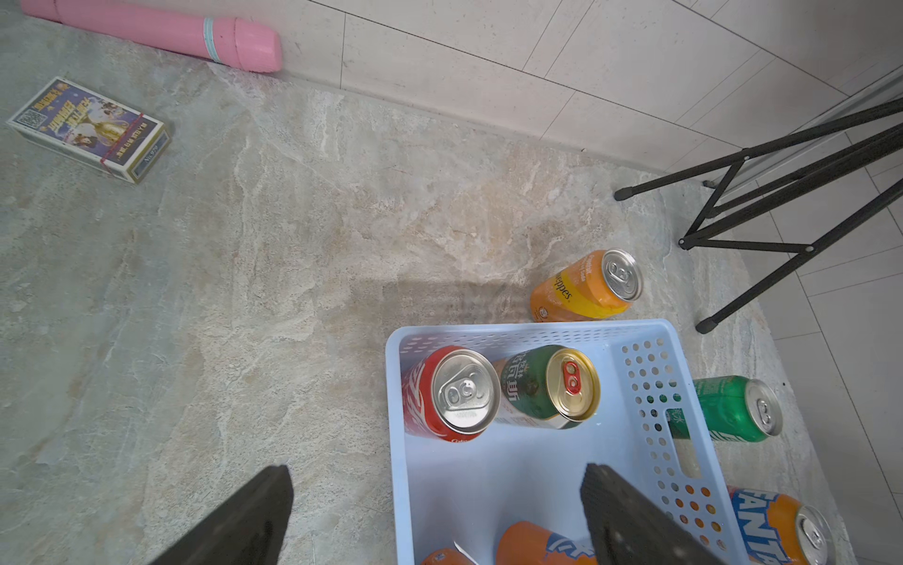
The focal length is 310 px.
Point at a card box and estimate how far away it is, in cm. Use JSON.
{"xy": [92, 130], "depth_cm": 27.2}
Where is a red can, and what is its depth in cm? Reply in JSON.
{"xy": [450, 391], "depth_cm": 21.4}
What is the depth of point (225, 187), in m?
0.312
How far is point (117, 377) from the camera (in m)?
0.242
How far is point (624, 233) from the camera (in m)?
0.505
